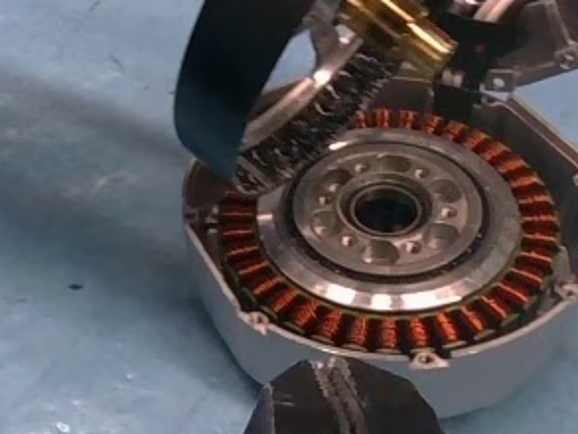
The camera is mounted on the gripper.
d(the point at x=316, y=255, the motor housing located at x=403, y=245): 2.0 cm.
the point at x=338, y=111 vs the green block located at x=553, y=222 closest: Not found.
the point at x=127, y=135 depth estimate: 24.3 cm.
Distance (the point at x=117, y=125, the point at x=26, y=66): 4.8 cm.
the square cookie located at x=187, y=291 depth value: Not in frame.
